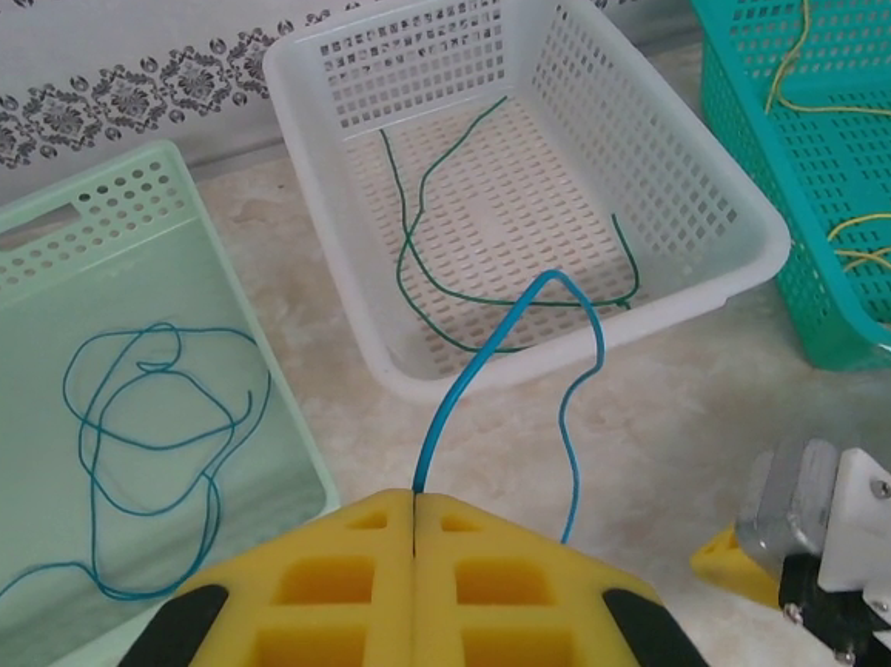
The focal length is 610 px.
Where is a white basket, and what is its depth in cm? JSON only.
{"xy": [591, 142], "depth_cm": 50.1}
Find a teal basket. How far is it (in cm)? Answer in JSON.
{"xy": [830, 167], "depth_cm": 50.1}
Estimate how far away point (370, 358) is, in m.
0.339
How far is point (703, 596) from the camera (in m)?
0.355
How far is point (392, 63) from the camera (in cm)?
53.3
